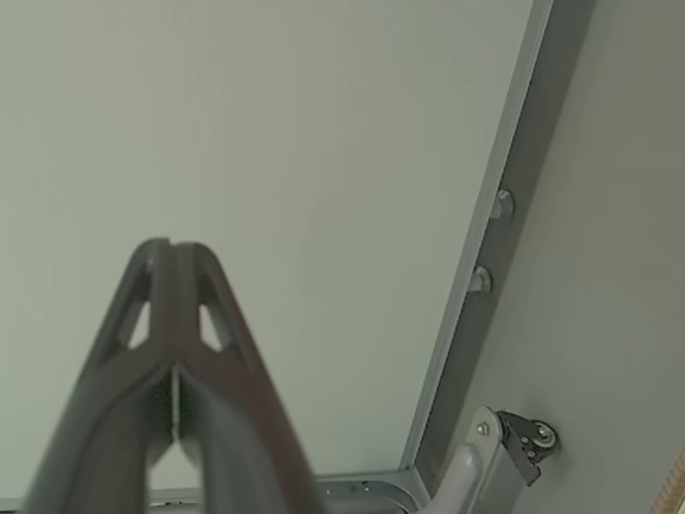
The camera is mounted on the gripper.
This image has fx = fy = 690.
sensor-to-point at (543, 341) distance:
85 cm.
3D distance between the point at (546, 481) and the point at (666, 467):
18 cm.
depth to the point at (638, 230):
71 cm.
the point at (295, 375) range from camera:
87 cm.
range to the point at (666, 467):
70 cm.
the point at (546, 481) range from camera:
85 cm.
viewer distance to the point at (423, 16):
67 cm.
